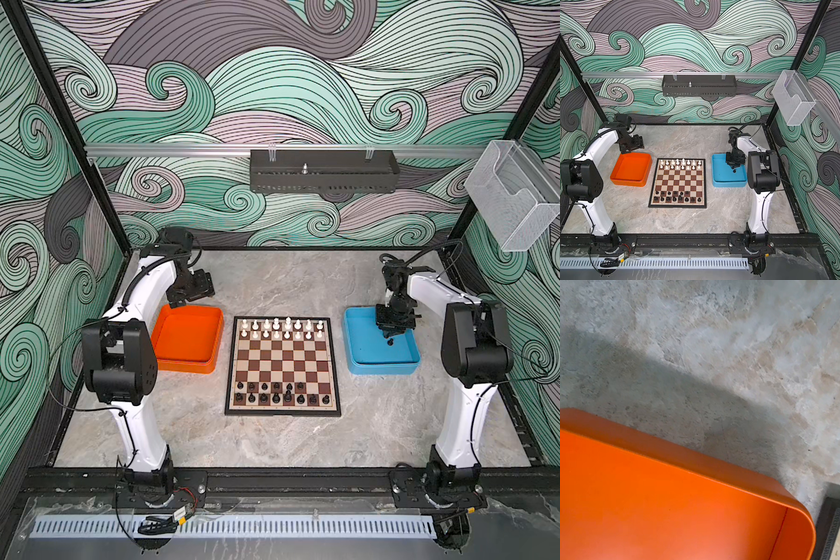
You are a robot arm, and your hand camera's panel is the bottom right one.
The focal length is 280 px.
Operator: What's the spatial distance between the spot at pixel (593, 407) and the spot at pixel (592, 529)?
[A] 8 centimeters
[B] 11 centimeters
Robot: [A]
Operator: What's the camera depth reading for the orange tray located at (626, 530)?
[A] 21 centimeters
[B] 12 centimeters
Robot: [A]
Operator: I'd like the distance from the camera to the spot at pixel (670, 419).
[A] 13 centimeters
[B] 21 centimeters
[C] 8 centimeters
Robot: [B]
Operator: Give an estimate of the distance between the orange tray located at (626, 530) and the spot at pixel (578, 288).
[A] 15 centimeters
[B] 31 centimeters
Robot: [A]
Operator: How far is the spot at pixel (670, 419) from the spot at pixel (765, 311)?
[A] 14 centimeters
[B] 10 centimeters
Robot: [B]
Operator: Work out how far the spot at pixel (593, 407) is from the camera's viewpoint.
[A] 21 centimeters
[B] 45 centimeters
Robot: [A]
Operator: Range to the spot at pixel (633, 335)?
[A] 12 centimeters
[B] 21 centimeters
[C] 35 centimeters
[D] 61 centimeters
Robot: [B]
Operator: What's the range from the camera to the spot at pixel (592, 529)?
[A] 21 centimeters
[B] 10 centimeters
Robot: [A]
